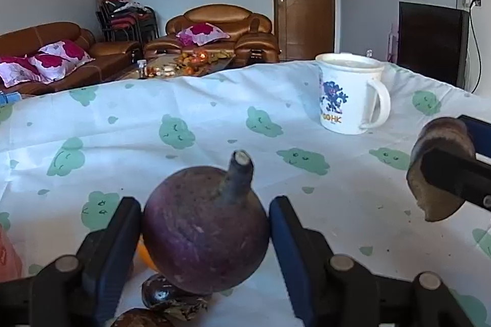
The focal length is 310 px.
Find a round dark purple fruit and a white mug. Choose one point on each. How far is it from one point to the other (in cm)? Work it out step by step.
Round dark purple fruit: pixel (206, 227), depth ≈ 9.8 cm
White mug: pixel (352, 86), depth ≈ 35.7 cm
Difference across the image ≈ 20.3 cm
Depth difference = 35.7 − 9.8 = 25.9 cm
Total distance = √(difference across the image² + depth difference²) = √(20.3² + 25.9²) = 32.9 cm
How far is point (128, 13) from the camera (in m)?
3.791
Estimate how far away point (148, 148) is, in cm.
37.1
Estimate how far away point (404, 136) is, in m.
0.365
